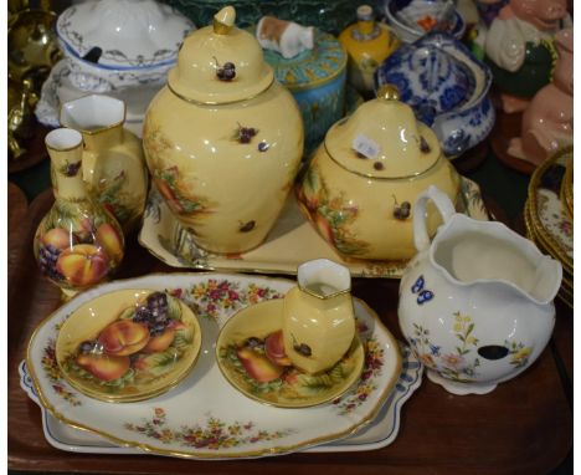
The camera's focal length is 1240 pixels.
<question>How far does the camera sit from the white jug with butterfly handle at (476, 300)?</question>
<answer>1005 mm.</answer>
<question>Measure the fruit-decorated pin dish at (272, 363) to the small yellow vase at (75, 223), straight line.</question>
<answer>219 mm.</answer>
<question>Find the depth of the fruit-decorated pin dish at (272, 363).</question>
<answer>1082 mm.</answer>
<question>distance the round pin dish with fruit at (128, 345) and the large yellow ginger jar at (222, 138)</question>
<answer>201 mm.</answer>
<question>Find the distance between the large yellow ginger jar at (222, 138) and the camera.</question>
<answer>1100 mm.</answer>
